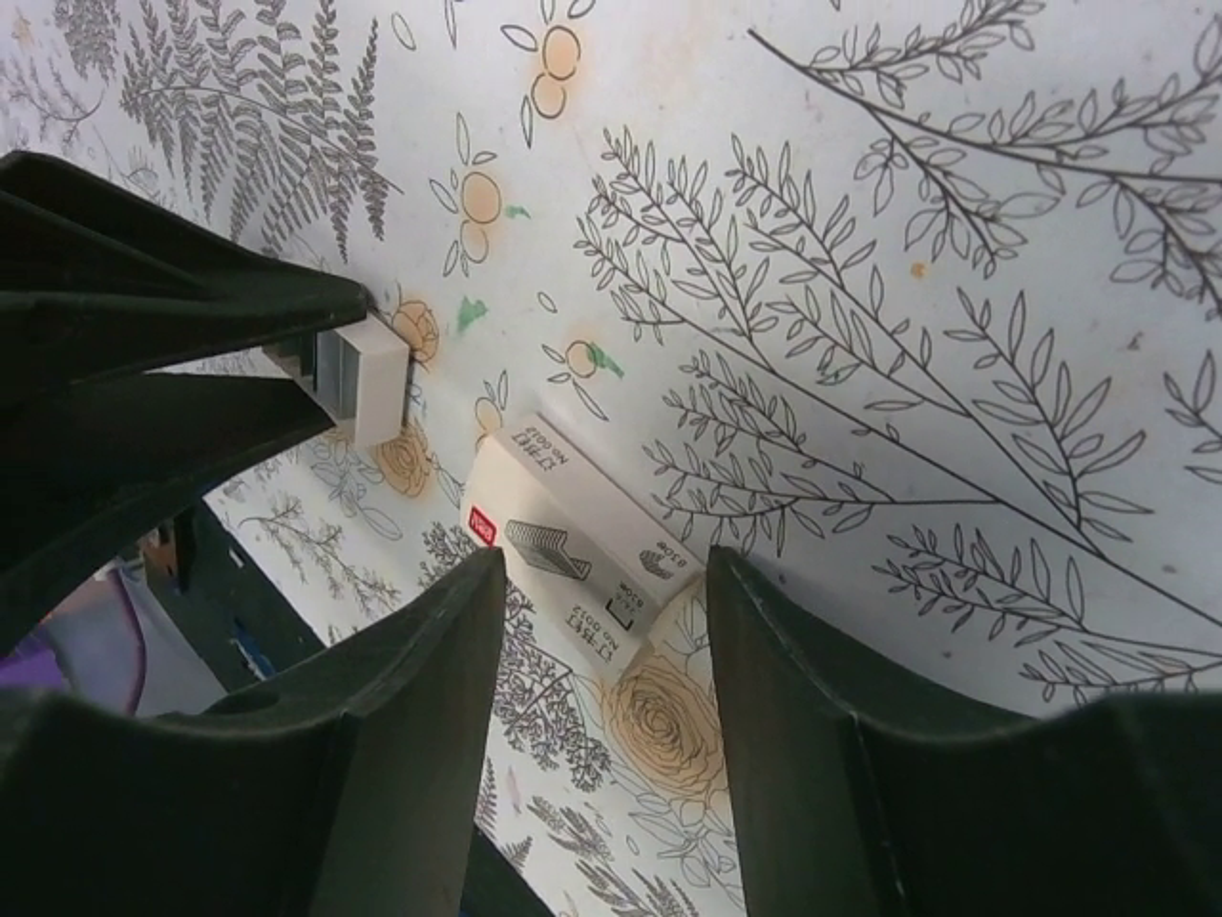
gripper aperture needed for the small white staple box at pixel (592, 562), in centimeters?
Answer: About 3.2 centimetres across.
